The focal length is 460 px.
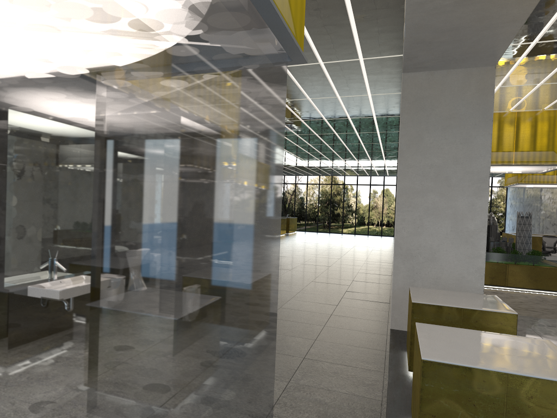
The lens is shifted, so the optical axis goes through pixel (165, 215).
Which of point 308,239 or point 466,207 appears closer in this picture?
point 466,207

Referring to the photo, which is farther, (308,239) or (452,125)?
(308,239)

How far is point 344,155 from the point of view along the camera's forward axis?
29288mm

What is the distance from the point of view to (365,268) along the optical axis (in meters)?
20.0

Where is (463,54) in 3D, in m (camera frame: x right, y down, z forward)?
(5.40, -2.92, 8.40)

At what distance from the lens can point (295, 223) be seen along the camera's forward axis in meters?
46.4

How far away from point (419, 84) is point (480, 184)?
2318 mm

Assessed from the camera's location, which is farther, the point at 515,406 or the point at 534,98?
the point at 534,98

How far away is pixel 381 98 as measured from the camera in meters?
14.1

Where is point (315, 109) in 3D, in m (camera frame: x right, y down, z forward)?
(5.19, -3.68, 16.00)

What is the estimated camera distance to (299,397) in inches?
240

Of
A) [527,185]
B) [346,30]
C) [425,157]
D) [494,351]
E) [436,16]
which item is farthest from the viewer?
[527,185]

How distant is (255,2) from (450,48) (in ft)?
22.2

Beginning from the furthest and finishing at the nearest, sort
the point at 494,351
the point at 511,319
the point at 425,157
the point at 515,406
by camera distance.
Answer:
1. the point at 425,157
2. the point at 511,319
3. the point at 494,351
4. the point at 515,406

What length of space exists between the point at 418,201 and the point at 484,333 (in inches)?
195

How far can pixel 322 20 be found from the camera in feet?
27.7

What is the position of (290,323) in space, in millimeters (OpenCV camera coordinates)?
(2669, 2299, 9983)

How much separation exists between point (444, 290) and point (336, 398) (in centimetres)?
334

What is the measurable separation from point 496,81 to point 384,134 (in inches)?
347

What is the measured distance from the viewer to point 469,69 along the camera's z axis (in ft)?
30.0

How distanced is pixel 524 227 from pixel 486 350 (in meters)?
16.6

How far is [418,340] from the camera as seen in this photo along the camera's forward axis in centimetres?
498

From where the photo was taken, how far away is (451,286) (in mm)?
9323
